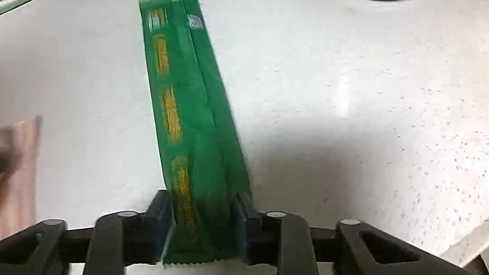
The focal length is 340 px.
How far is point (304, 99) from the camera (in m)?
0.214
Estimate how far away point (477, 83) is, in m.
0.195
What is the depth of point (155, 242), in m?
0.091
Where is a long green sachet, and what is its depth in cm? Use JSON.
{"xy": [186, 58], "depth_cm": 21.2}
